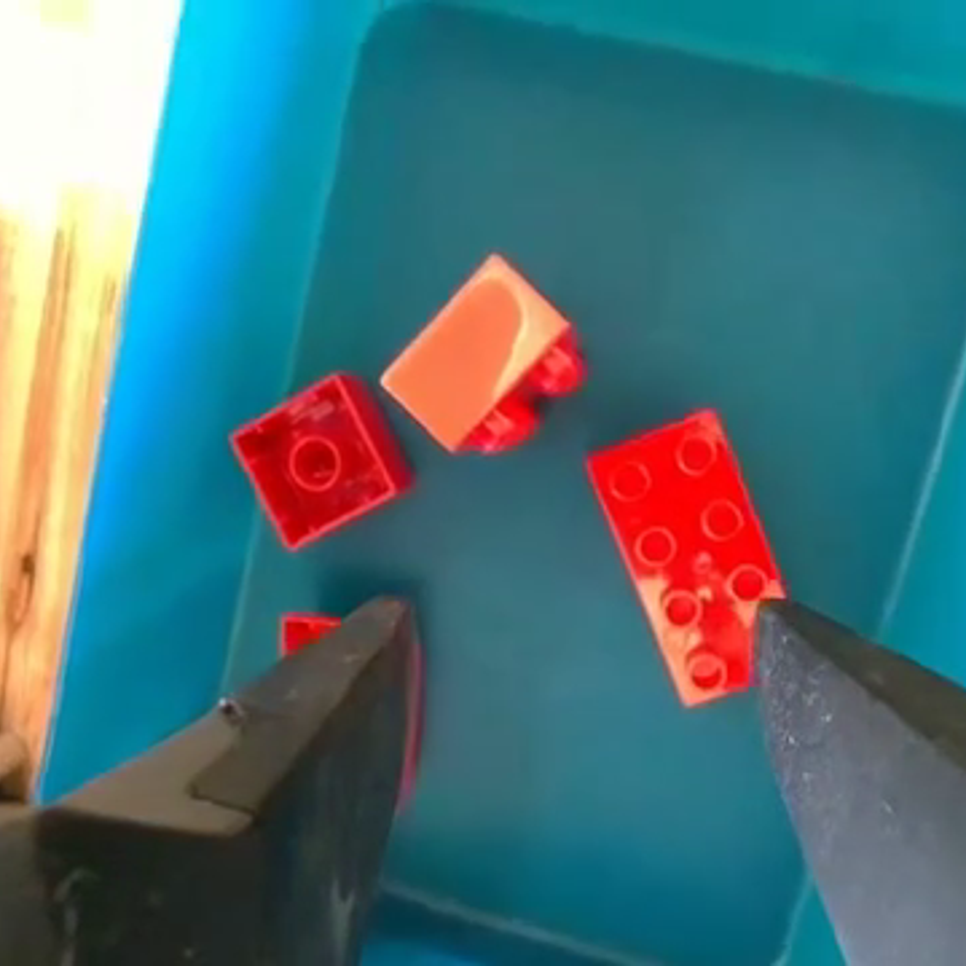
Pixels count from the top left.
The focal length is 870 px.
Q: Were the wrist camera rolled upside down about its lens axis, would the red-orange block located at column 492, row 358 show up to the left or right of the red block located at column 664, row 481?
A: right
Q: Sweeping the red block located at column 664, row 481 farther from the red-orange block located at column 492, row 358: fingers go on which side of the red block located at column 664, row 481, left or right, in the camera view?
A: left
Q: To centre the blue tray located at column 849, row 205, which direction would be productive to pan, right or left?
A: right
